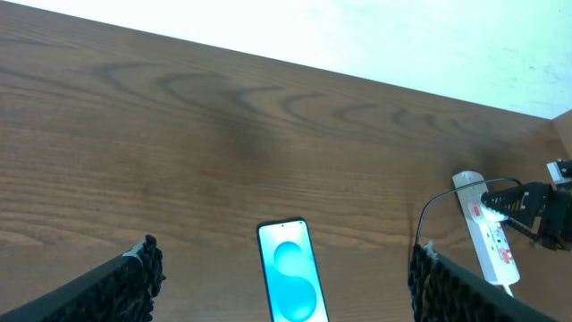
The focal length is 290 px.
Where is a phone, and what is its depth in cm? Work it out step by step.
Pixel: (297, 302)
Endpoints: (264, 277), (316, 268)
Apparent size = sqrt((316 - 264)^2 + (277 - 268)^2) = 53 px
True size: about 7.5 cm
Depth = focal length * true size / apparent size = 290 * 7.5 / 53 = 41.0 cm
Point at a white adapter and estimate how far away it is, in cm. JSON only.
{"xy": [499, 268], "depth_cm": 49.3}
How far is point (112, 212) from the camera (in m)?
0.359
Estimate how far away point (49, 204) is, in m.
0.340
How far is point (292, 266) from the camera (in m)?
0.398
